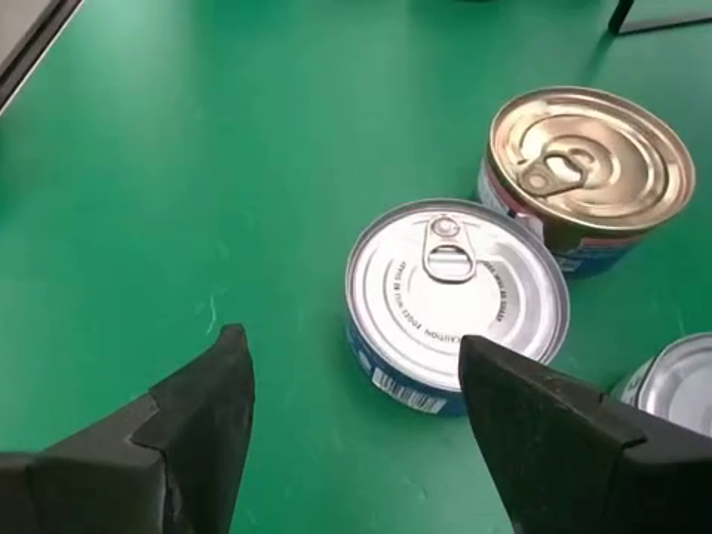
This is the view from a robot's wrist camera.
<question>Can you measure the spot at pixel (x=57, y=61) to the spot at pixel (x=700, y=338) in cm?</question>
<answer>38.9 centimeters.</answer>
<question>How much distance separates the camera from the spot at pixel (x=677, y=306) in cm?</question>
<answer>23.1 centimeters.</answer>
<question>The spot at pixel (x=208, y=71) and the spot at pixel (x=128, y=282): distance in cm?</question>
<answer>16.3 centimeters.</answer>
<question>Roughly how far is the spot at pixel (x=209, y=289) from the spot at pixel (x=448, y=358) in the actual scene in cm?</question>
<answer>11.2 centimeters.</answer>
